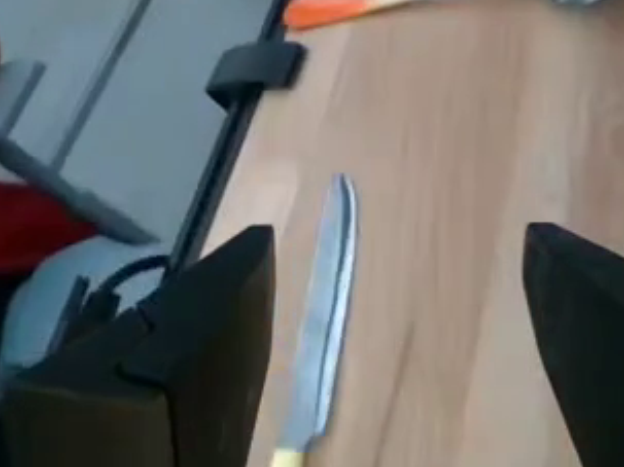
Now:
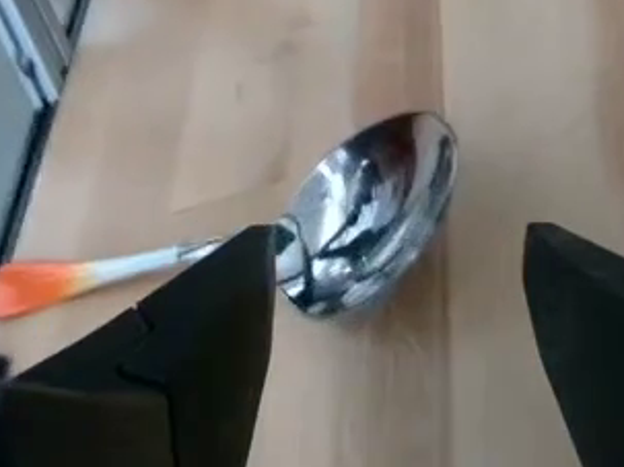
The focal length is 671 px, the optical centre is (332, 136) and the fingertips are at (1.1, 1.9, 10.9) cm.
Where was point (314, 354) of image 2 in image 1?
[564, 36]
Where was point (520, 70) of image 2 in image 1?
out of view
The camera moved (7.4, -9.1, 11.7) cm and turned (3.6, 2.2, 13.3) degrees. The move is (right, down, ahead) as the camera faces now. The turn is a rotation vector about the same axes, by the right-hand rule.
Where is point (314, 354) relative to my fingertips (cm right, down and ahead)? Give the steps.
In image 1: (564, 36)
Lens distortion: small
With the camera's turn undone = (564, 36) rotated by (-3.6, -2.2, -13.3) degrees = (510, 33)
Disparity in y = 33 - 354 = -321 px
Pixels from centre = 33 - 136 = -103 px
Depth = (focal length * move down - pixels from centre * move ahead) / disparity = (671 * (-9.1) - (-103) * 11.7) / (-321) = (-6106.1 - (-1205.1)) / (-321) = -4901 / (-321) = 15.3 cm
Right of the camera = (x - centre x) * depth / focal length = (314 - 332) * 15.3 / 671 = -0.4 cm
Down from the camera = (y - centre y) * depth / focal length = (354 - 136) * 15.3 / 671 = 5.0 cm
Offset = (right, down, depth) - fingertips = (-0.4, 5.0, 15.3) - (1.1, 1.9, 10.9) = (-1.5, 3.1, 4.4) cm
Between the fingers? no
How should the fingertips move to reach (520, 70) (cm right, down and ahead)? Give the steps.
In image 1: out of view, so can't triangulate
Estimated depth: about 14.4 cm
Right of the camera = (x - centre x) * depth / focal length = (520 - 332) * 14.4 / 671 = 4.0 cm
Down from the camera = (y - centre y) * depth / focal length = (70 - 136) * 14.4 / 671 = -1.4 cm
Offset = (right, down, depth) - fingertips = (4.0, -1.4, 14.4) - (1.1, 1.9, 10.9) = (2.9, -3.3, 3.5) cm
Between the fingers? no
